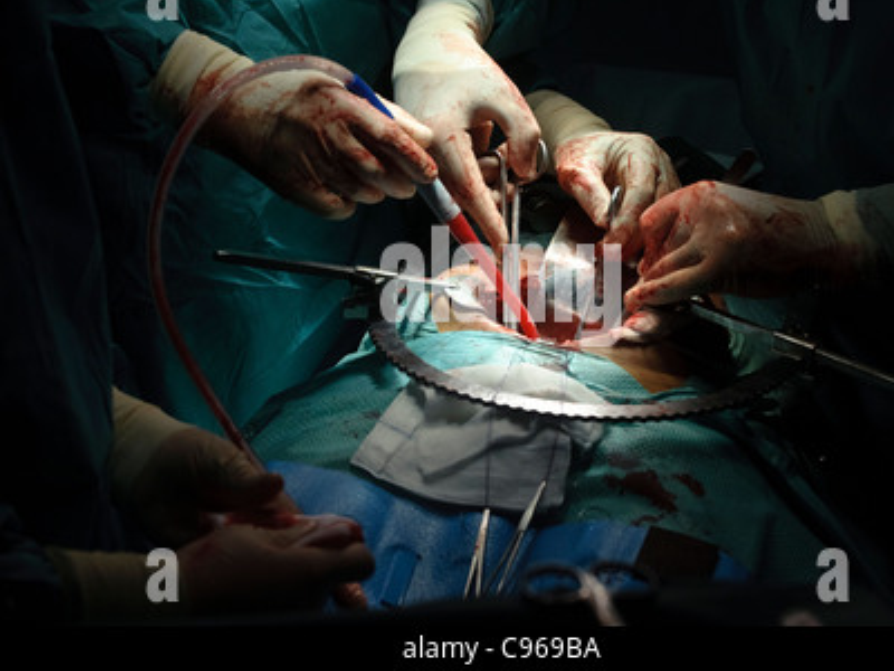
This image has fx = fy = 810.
**What's the distance from my viewpoint to the latex surgical glove at [220, 573]? Answer in a sentence.**
The latex surgical glove at [220, 573] has a depth from the camera of 0.570 m.

